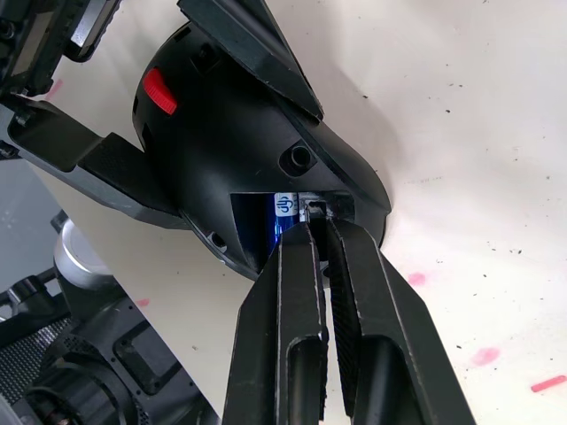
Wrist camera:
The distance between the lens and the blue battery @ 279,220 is 0.109 meters.
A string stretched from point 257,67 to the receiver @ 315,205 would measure 0.042 meters.
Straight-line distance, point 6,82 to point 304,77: 0.086 meters.
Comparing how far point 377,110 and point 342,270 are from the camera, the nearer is point 342,270.
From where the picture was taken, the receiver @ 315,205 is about 0.105 meters away.
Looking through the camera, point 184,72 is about 0.107 meters away.
